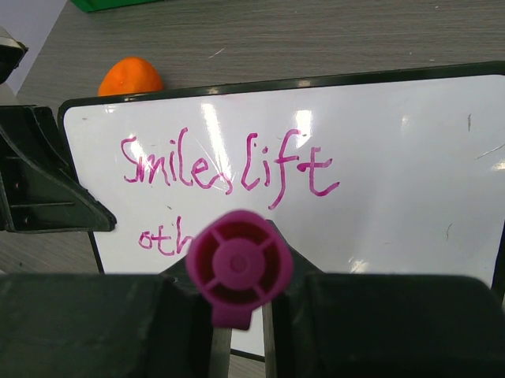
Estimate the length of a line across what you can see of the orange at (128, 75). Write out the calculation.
Real span ≈ 6.9 cm
Opposite edges: (104, 78), (157, 72)
Apparent span = √((157 - 104)² + (78 - 72)²) = 53 px
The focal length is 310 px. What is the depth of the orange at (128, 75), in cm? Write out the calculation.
Depth = focal length · real span / apparent span = 310 · 6.9 / 53 = 40.4 cm
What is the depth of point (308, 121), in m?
0.170
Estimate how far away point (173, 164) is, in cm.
21.2
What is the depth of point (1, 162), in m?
0.232
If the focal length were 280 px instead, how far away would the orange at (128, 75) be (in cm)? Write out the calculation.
Depth = focal length · real span / apparent span = 280 · 6.9 / 53 = 36.5 cm
